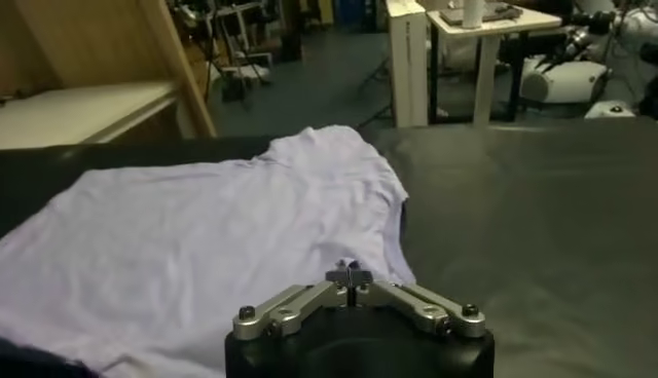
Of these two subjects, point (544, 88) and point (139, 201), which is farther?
point (544, 88)

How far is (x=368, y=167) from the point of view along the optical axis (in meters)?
0.492

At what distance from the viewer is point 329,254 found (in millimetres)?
357

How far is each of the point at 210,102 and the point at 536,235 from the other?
3.915 metres

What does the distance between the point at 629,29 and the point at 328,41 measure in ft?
16.741

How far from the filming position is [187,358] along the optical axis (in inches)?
11.02

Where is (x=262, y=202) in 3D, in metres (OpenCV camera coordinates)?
(-0.092, 0.011, 0.458)

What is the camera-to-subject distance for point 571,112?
228.0cm

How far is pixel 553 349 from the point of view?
24.6 cm

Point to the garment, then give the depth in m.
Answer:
(217, 248), 0.393 m

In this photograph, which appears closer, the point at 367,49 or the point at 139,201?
the point at 139,201

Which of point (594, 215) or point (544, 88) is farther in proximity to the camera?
point (544, 88)

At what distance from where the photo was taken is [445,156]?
492 millimetres

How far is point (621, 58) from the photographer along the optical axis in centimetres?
289.3

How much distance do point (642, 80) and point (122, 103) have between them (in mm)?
3370

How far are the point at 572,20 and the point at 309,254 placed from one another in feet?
4.373

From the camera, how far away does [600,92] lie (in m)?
2.353

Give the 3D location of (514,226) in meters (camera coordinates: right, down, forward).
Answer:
(0.195, 0.033, 0.356)
